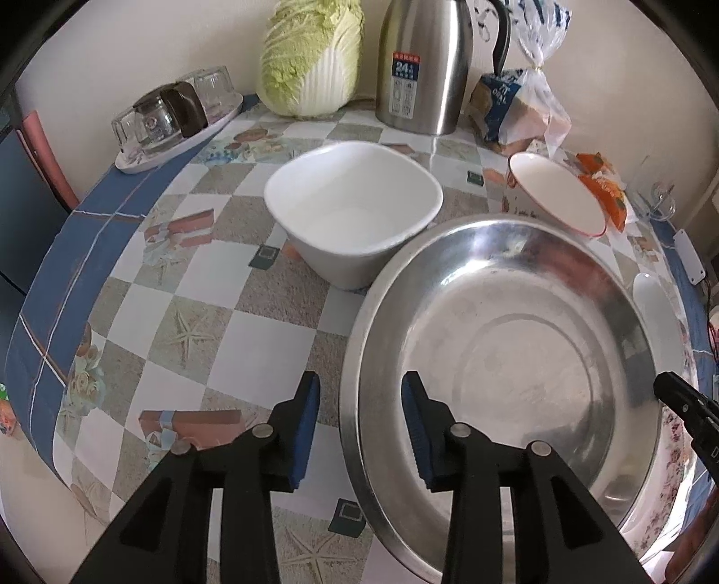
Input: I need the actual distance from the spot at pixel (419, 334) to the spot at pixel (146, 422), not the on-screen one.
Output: About 20.8 cm
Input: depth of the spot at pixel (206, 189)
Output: About 26.0 cm
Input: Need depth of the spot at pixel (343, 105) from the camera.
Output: About 32.7 cm
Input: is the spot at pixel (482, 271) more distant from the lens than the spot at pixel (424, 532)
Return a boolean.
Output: True
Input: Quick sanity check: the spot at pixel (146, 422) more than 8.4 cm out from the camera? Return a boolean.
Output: True
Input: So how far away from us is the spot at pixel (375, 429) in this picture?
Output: About 12.0 cm
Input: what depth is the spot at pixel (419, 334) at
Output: About 15.7 cm
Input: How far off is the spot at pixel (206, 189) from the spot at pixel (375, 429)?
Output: About 30.0 cm
